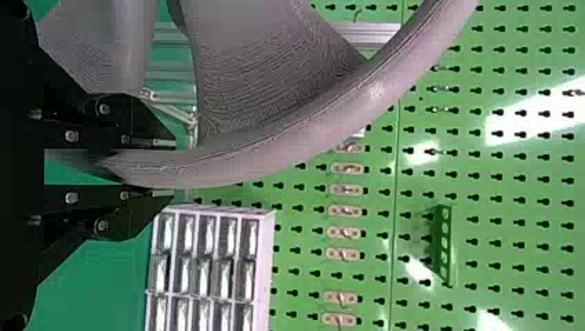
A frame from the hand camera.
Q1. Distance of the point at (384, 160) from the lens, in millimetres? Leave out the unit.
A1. 647

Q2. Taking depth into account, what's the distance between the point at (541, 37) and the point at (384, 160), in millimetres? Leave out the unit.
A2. 430

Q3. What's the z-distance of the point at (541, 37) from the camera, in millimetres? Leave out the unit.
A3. 636

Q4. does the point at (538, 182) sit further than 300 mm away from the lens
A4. Yep

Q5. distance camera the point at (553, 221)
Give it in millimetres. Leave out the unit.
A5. 603

